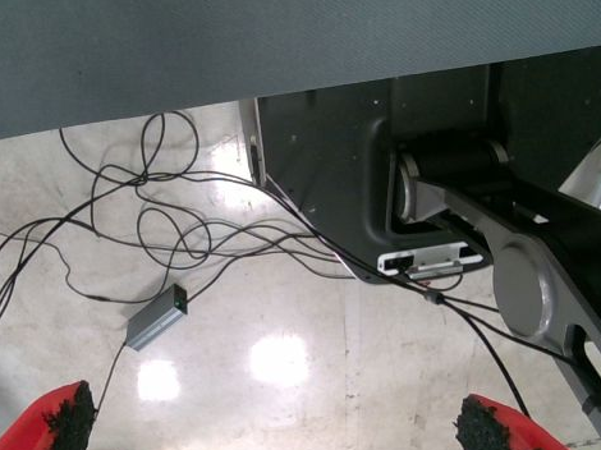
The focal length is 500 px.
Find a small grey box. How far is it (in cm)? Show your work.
Pixel: (169, 306)
Opposite edges: (125, 341), (186, 293)
Apparent span = sqrt((186 - 125)^2 + (341 - 293)^2) = 78 px
Actual span: about 22.4 cm
Depth = focal length * actual span / apparent span = 500 * 22.4 / 78 = 143.6 cm
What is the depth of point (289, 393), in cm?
183.4
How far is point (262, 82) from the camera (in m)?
0.193
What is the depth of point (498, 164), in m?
0.805
